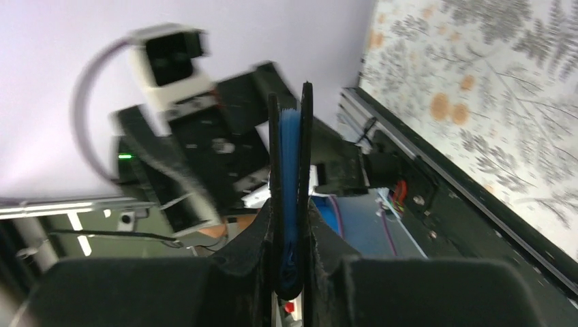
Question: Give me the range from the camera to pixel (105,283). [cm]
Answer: approx. 3.2 centimetres

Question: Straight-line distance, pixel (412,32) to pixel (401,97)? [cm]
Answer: approx. 10.2 centimetres

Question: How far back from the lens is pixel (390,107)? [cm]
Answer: approx. 54.3 centimetres

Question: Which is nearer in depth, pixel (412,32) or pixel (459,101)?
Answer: pixel (459,101)

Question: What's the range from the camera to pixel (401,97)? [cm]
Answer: approx. 50.6 centimetres

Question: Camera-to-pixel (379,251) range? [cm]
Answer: approx. 60.8 centimetres

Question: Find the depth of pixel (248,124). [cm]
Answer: approx. 25.7 centimetres

